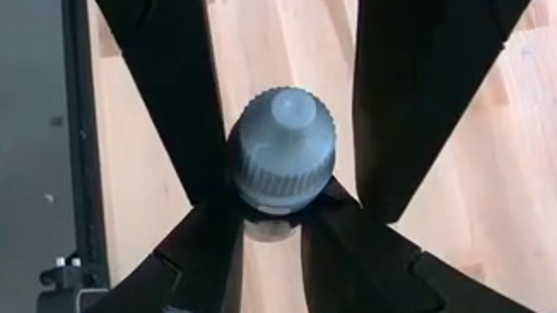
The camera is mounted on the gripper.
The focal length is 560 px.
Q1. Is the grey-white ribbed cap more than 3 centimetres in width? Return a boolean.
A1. false

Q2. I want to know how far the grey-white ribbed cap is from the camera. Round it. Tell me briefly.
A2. Somewhere near 8 centimetres.

